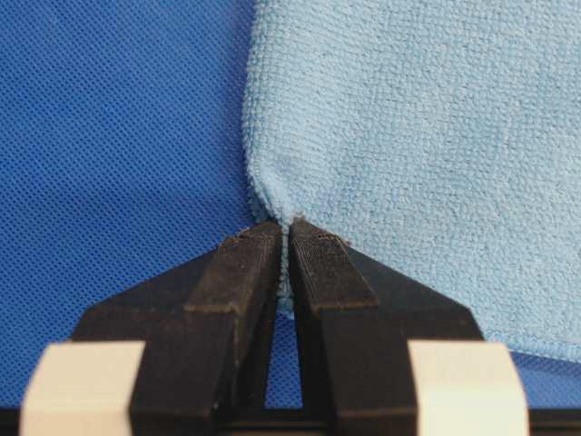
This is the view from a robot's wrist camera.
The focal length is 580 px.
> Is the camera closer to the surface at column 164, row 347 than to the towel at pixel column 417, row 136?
yes
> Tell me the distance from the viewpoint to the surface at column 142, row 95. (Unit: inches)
6.3 inches
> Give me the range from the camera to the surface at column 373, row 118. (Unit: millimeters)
161 millimeters
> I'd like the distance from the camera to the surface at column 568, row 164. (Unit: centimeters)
15.8 centimeters
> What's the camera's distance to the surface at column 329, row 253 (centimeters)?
12.3 centimeters
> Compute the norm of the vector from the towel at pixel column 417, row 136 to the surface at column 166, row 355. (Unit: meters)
0.107 meters
